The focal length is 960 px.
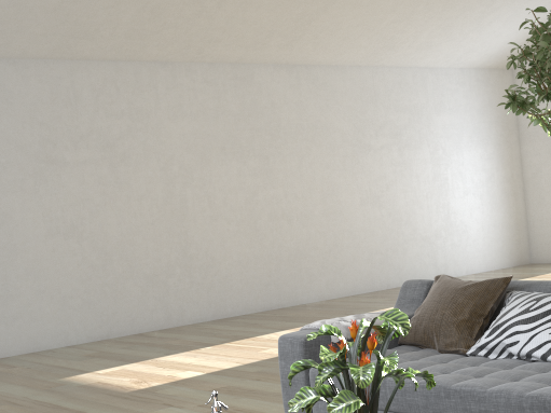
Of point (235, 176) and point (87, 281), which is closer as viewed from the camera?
point (87, 281)

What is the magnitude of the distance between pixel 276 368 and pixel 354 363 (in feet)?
13.6

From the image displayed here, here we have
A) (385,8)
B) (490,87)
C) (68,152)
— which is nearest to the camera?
(68,152)

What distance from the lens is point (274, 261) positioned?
10.8 metres

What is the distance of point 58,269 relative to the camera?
30.4 ft

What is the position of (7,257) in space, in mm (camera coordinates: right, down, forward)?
(-2483, 469, 8971)

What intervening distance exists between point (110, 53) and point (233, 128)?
1.67m

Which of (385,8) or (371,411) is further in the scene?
(385,8)

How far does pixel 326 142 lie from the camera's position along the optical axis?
1133 centimetres

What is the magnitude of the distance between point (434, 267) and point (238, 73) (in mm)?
3714

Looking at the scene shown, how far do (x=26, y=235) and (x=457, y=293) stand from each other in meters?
5.73

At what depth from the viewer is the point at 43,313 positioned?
915cm

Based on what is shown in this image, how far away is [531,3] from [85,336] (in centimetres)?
659

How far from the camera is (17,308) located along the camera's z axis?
901cm

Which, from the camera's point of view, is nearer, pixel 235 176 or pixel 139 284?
pixel 139 284

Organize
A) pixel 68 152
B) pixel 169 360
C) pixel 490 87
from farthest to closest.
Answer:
pixel 490 87 > pixel 68 152 > pixel 169 360

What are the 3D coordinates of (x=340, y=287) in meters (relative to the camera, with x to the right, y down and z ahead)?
(0.77, 0.96, 11.32)

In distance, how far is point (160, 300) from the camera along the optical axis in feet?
32.5

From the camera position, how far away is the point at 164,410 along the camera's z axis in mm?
5681

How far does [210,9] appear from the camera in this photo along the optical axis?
9.39m

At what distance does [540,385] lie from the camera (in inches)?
132

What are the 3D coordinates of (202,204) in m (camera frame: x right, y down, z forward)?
(-0.78, -0.02, 10.26)

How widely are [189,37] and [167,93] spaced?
26.5 inches
